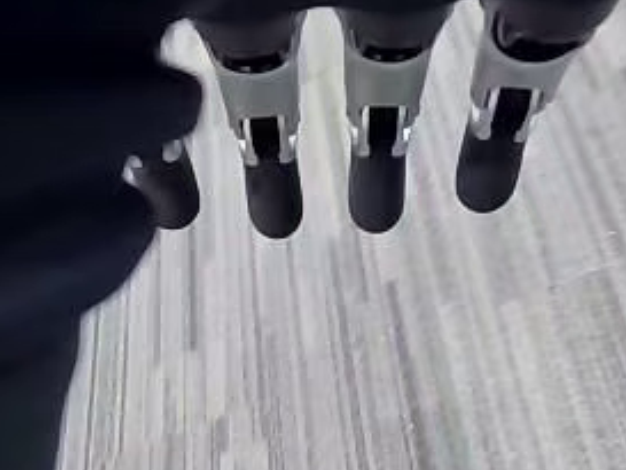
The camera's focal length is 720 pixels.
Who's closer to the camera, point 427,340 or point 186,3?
point 186,3
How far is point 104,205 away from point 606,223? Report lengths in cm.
66.7 cm
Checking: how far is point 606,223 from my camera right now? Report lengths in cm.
66.7 cm
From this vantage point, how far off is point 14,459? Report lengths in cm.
6.5 cm
